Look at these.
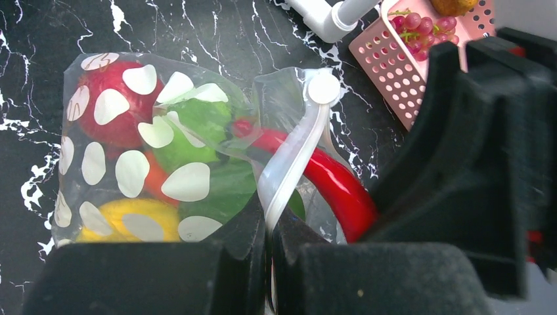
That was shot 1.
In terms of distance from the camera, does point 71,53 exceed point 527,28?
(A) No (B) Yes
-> B
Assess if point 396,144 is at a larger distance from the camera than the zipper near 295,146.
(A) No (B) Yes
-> B
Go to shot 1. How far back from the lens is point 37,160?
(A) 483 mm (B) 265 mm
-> B
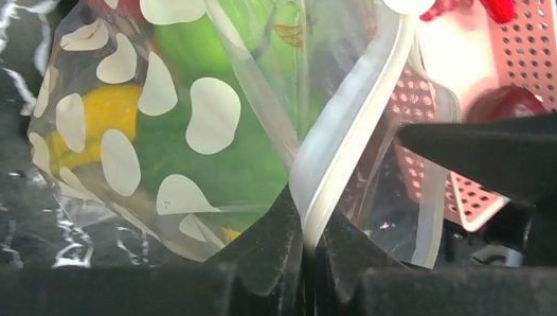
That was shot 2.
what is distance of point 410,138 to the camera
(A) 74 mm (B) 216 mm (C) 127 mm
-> B
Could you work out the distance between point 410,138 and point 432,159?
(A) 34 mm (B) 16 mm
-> B
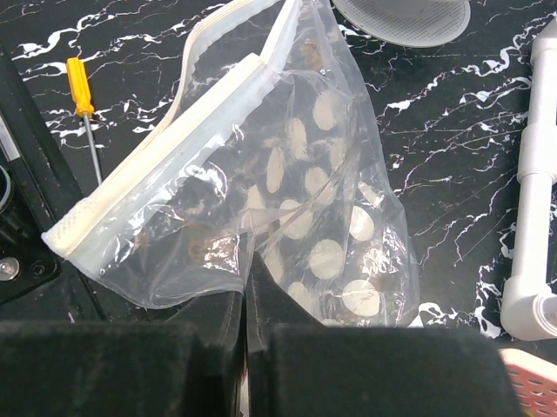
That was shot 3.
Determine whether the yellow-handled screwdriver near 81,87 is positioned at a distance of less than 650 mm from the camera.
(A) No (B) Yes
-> B
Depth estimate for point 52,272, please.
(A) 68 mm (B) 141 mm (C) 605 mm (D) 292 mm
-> D
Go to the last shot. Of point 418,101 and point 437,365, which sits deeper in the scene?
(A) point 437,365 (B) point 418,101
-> B
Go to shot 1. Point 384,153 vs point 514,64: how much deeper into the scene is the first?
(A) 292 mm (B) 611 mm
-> A
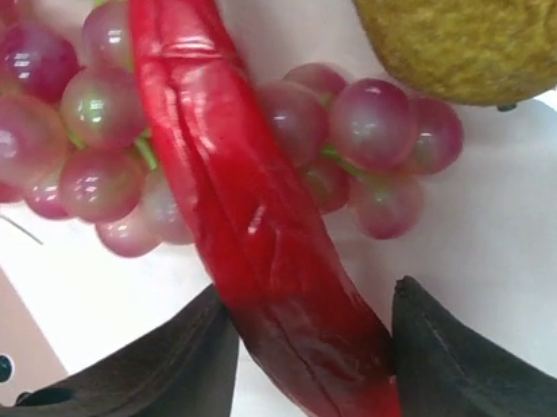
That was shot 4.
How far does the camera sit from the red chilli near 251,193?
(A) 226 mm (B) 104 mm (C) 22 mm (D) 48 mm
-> B
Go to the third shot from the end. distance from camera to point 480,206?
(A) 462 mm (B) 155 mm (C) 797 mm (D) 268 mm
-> A
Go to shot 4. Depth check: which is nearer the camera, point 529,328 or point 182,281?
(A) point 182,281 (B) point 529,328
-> B
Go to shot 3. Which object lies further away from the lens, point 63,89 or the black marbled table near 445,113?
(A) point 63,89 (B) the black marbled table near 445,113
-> B
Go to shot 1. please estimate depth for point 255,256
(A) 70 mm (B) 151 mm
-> A
